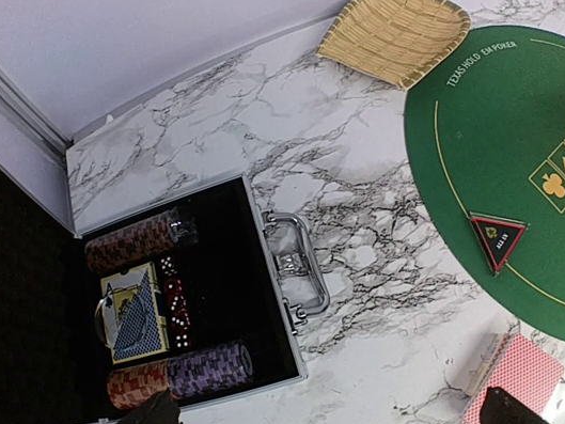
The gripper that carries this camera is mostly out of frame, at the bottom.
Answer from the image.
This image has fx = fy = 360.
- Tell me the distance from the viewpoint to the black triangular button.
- I'd estimate 13.3 inches.
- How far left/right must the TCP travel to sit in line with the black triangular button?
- Around 7.0 inches to the right.
